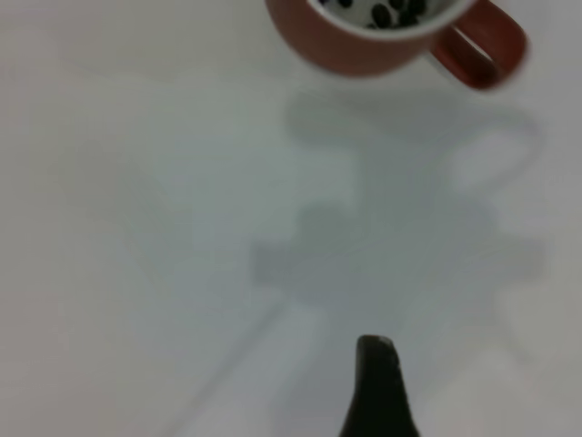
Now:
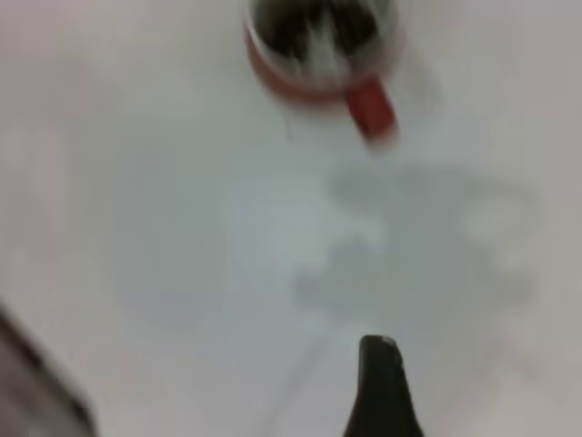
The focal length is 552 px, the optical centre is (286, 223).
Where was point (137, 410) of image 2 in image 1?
out of view
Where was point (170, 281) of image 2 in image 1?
out of view
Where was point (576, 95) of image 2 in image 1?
out of view
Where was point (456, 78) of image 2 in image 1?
out of view
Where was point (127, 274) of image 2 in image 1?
out of view
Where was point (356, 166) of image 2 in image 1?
out of view
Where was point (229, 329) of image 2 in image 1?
out of view
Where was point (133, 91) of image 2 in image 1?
out of view
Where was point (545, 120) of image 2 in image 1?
out of view
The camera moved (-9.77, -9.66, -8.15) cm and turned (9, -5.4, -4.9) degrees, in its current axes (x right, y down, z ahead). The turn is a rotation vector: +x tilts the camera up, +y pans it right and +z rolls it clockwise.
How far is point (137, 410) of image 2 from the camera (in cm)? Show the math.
Match in image 1: out of view, so can't triangulate
Estimated depth ≈ 40.7 cm
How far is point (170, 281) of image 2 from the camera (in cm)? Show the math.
Match in image 1: out of view, so can't triangulate
Estimated depth ≈ 39.7 cm
